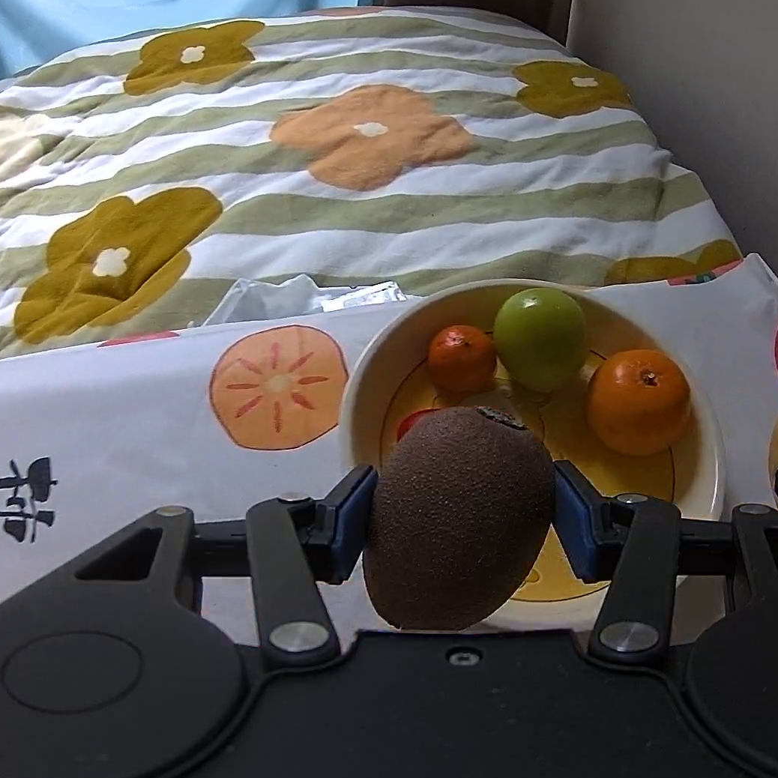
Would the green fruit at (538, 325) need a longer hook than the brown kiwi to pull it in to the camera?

yes

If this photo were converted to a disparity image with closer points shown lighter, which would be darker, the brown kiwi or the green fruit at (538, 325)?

the green fruit

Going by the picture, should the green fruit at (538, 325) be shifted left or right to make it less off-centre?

left

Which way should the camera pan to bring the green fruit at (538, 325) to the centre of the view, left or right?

right

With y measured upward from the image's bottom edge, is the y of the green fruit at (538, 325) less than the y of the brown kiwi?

no

